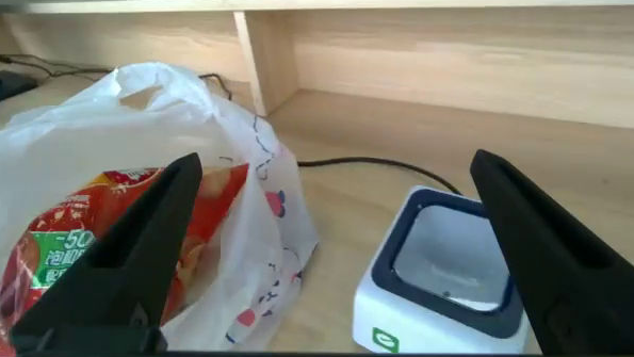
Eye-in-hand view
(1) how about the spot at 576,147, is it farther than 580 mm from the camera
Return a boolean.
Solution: false
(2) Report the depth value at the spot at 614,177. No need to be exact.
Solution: 360 mm
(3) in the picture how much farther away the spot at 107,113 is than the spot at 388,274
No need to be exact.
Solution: 110 mm
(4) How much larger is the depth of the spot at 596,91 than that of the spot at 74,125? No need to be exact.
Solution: 78 mm
